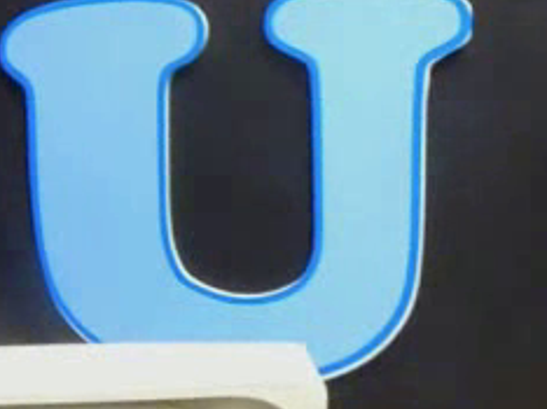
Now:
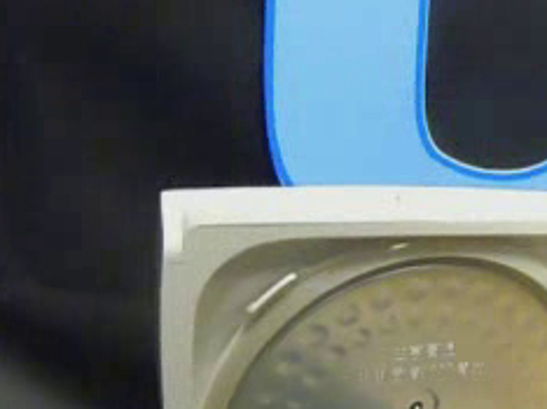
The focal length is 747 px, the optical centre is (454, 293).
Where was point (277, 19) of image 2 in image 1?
[39, 148]
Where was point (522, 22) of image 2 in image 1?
[264, 139]
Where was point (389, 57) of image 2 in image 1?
[137, 182]
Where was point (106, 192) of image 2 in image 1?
out of view
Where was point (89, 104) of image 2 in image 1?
out of view
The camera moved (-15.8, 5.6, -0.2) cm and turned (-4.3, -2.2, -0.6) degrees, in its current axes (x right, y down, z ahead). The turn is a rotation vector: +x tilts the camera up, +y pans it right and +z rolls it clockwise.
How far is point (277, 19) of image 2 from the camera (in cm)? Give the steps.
In image 1: (39, 148)
Lens distortion: too large to triangulate
Estimated depth ≈ 48.2 cm
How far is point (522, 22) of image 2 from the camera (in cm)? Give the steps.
In image 1: (264, 139)
Lens distortion: too large to triangulate
Estimated depth ≈ 47.5 cm
